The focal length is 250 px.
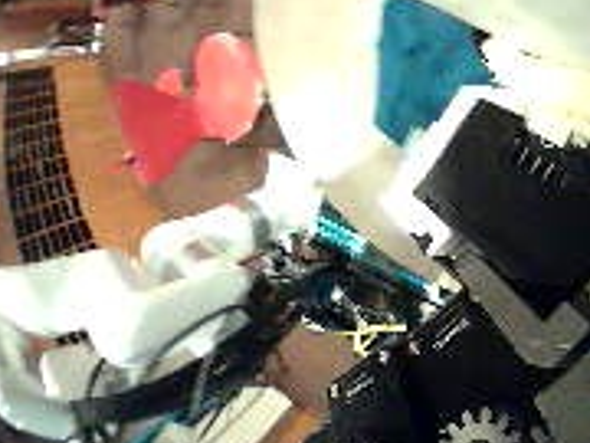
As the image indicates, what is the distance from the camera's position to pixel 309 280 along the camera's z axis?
18.36 inches

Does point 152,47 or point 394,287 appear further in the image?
point 152,47

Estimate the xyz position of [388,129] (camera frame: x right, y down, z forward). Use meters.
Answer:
(0.110, -0.106, 0.269)

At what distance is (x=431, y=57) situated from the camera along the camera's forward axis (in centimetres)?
20.1

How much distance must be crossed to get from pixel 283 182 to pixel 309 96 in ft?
0.72

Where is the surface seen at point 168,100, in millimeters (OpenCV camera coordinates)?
(-621, -546, 1050)

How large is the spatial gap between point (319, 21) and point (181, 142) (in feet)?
2.91

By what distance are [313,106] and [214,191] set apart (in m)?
1.86

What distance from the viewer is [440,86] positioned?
0.696 feet

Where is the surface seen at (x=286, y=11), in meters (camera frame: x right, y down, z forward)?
(-0.024, -0.338, 0.321)

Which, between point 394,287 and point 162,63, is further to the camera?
point 162,63

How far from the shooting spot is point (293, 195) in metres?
0.51

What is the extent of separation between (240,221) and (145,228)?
2.89m

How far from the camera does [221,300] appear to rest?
0.31 m

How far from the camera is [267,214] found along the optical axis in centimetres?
45.5

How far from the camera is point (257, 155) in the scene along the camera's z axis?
160.7 centimetres

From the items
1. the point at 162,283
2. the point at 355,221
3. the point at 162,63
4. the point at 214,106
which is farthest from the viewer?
the point at 162,63

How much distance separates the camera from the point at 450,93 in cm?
21.0

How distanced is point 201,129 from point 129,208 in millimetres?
2255

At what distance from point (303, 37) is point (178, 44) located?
2.03m

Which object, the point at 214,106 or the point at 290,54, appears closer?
the point at 290,54

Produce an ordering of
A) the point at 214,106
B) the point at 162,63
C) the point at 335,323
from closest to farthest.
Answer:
the point at 335,323
the point at 214,106
the point at 162,63

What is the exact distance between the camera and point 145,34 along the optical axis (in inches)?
77.55
